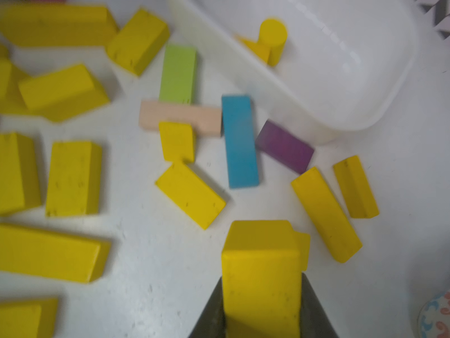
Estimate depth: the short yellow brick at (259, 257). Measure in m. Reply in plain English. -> The short yellow brick at (259, 257) lies at roughly 0.07 m from the camera.
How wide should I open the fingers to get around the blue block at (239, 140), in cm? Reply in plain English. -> Measured across, the blue block at (239, 140) comes to 3 cm.
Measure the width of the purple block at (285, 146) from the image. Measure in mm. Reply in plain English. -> The purple block at (285, 146) is approximately 32 mm in width.
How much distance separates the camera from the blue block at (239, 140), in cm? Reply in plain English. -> The distance from the camera to the blue block at (239, 140) is 19 cm.
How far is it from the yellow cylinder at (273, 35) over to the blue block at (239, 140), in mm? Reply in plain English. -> A string stretched from the yellow cylinder at (273, 35) to the blue block at (239, 140) would measure 111 mm.
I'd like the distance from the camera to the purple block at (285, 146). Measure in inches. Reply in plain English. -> In this image, the depth of the purple block at (285, 146) is roughly 8 in.
